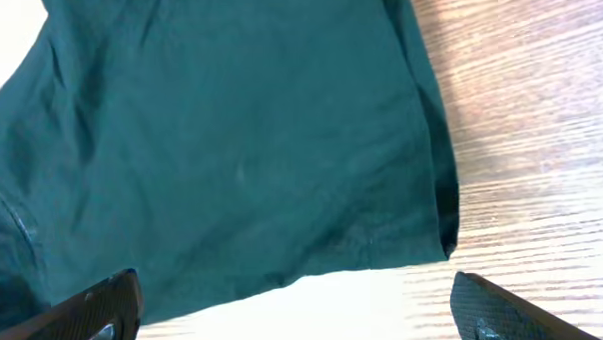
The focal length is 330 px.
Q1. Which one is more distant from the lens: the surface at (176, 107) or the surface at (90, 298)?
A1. the surface at (176, 107)

